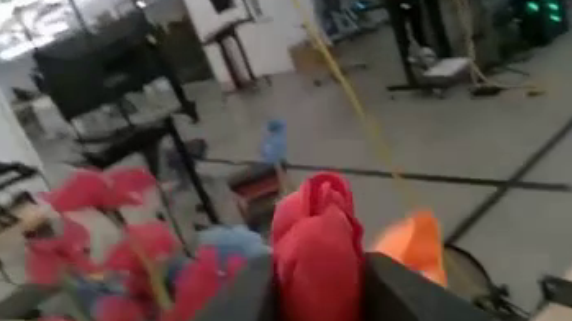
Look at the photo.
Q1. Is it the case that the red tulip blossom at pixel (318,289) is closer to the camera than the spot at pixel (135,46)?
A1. Yep.

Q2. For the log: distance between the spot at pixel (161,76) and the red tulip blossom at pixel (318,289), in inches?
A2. 101.7

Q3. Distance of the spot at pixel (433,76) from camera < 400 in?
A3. Yep.

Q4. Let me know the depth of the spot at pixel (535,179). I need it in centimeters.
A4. 271.2

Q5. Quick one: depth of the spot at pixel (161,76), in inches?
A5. 101.0

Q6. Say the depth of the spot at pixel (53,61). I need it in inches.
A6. 92.4

